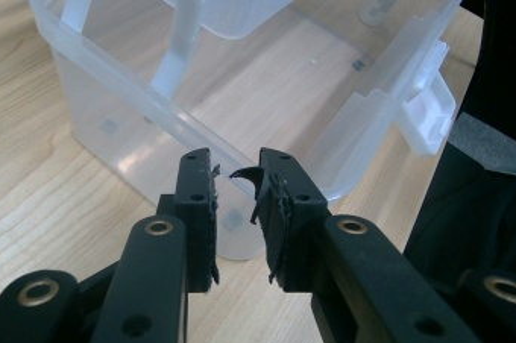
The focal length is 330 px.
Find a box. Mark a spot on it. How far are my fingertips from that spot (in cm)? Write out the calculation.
Where the fingertips would meet: pixel (225, 167), depth ≈ 10.8 cm
Box: pixel (295, 79), depth ≈ 33.0 cm
Forward = object depth - fingertip depth = 33.0 - 10.8 = 22.2 cm
Right of the fingertips ≈ 8.0 cm
Down from the fingertips ≈ -9.8 cm
Total distance = √(forward² + right² + down²) = √(22.2² + 8.0² + (-9.8)²) = 25.6 cm
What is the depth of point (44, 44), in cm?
28.5
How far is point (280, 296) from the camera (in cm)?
21.6
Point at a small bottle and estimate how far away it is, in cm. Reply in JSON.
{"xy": [377, 15], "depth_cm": 39.3}
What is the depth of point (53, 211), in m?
0.214
